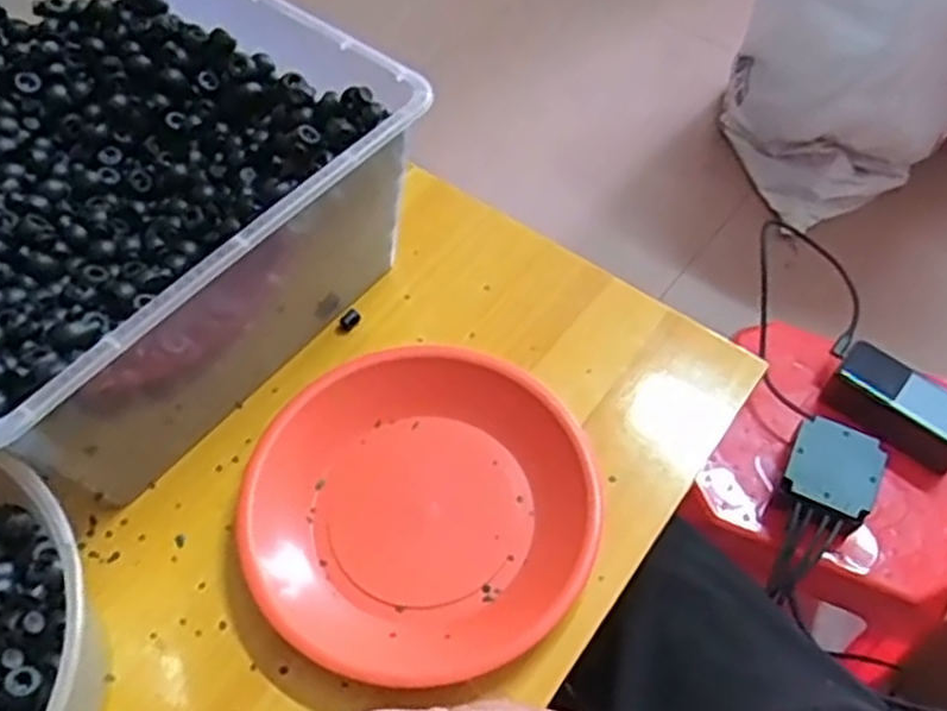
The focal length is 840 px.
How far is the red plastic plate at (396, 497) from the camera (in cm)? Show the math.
Edge pixels: (235, 516), (602, 516)
Actual size ≈ 21.3 cm
Apparent size = 602 − 235 = 367 px
Depth = focal length × actual size / apparent size = 840 × 21.3 / 367 = 48.8 cm
